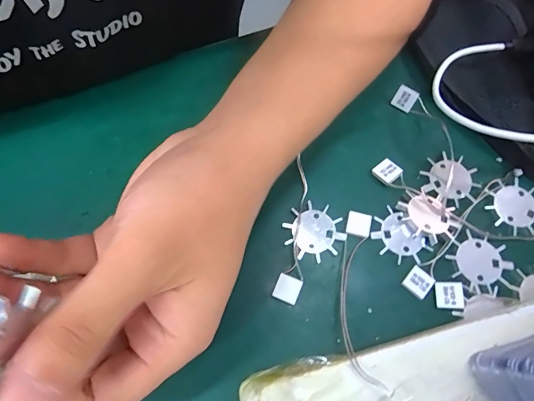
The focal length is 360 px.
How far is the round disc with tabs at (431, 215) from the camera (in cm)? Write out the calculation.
Edges: (396, 205), (454, 237)
Actual size: about 4.5 cm
Size in the image = sqrt((454 - 396)^2 + (237 - 205)^2) = 66 px
Distance = focal length * actual size / size in the image = 360 * 4.5 / 66 = 24.5 cm
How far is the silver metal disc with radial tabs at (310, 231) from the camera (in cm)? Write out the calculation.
Edges: (286, 241), (343, 240)
Actual size: about 3.9 cm
Size in the image = sqrt((343 - 286)^2 + (241 - 240)^2) = 57 px
Distance = focal length * actual size / size in the image = 360 * 3.9 / 57 = 24.6 cm
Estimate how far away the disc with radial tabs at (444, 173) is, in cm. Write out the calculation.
Edges: (419, 172), (475, 199)
Actual size: about 4.4 cm
Size in the image = sqrt((475 - 419)^2 + (199 - 172)^2) = 62 px
Distance = focal length * actual size / size in the image = 360 * 4.4 / 62 = 25.5 cm
